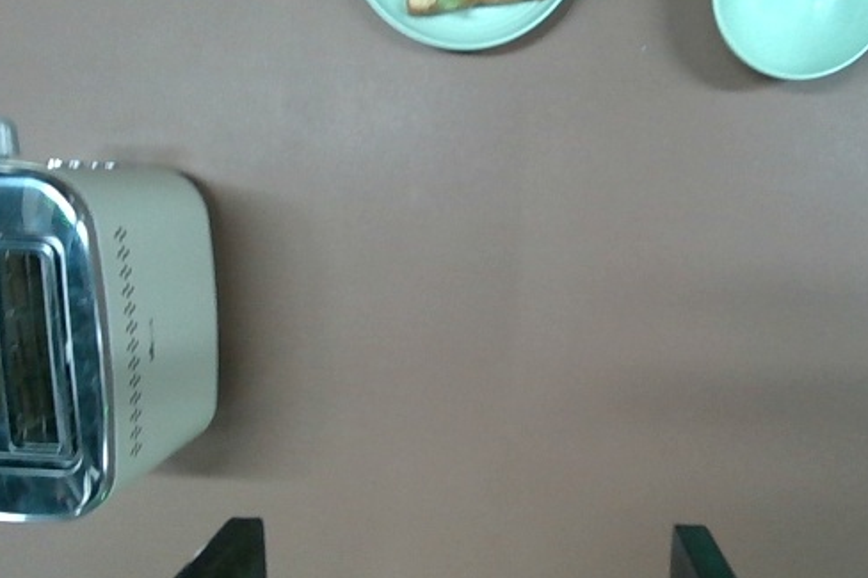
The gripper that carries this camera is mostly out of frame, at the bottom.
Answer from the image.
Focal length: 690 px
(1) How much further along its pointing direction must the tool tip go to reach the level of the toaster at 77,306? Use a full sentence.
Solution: Along where the gripper points, the separation between its tips and the toaster at 77,306 is 292 mm.
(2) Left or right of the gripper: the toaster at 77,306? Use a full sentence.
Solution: To bring the tool in line with the toaster at 77,306, nudge it left.
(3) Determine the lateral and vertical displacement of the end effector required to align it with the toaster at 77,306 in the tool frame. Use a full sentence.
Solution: The sideways and vertical offset from the gripper's axis to the toaster at 77,306 is 278 mm left and 33 mm up.
